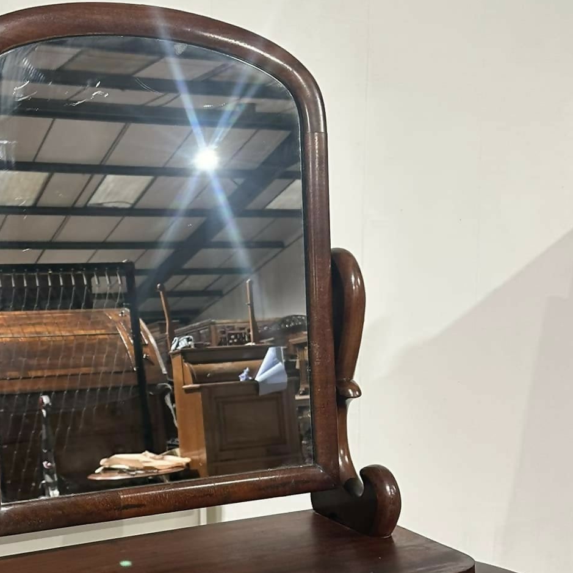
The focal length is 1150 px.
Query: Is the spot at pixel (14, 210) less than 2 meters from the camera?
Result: Yes
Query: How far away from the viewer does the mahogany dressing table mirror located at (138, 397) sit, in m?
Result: ~1.22 meters
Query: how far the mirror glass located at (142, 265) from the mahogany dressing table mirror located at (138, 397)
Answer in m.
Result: ~0.14 meters
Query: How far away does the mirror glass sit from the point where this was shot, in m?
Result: ~1.21 meters
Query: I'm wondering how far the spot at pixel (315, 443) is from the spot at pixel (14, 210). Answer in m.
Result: ~0.42 meters
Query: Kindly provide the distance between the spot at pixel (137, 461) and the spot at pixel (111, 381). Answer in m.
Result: ~0.09 meters
